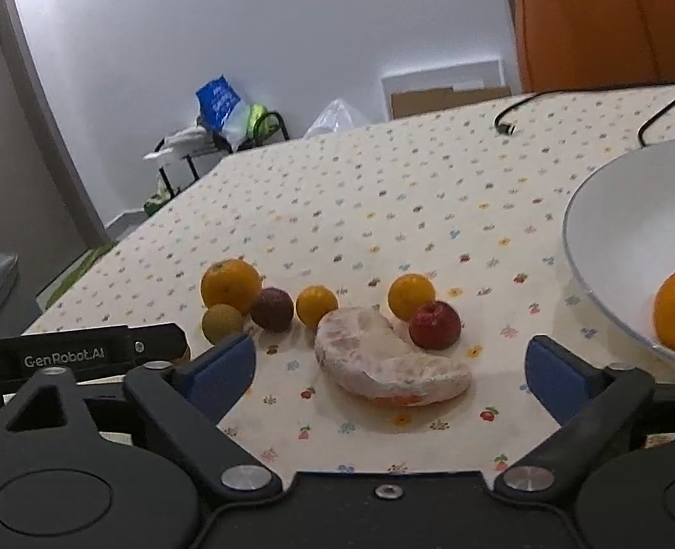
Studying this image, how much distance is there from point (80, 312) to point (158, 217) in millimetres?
169

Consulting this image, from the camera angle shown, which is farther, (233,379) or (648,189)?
(648,189)

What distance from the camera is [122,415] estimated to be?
0.084m

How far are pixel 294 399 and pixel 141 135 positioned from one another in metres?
2.469

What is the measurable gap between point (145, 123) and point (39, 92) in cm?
75.7

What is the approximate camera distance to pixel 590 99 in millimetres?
434

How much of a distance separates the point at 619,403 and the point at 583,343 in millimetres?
142

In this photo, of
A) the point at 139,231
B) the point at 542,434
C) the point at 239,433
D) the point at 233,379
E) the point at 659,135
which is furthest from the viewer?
the point at 139,231

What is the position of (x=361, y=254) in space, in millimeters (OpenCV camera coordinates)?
(17, -14, 328)

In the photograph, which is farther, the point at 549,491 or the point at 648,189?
the point at 648,189

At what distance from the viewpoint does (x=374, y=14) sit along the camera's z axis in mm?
1576

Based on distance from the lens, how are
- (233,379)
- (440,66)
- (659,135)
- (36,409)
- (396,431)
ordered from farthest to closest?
(440,66) → (659,135) → (396,431) → (233,379) → (36,409)

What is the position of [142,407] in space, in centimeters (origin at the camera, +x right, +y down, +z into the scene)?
(-3.5, 2.4, 7.8)

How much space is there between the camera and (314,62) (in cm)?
177.7

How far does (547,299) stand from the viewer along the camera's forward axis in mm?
230

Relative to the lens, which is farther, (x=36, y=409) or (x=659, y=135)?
(x=659, y=135)

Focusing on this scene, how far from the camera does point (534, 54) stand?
49.5 cm

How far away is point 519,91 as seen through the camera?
1.534m

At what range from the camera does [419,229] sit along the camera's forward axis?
0.330m

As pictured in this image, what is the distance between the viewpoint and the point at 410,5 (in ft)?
4.957

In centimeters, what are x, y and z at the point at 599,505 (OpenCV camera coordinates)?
(3.1, 3.0, 4.8)

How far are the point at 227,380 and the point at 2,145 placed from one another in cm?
287.4

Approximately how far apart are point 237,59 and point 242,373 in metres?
2.030
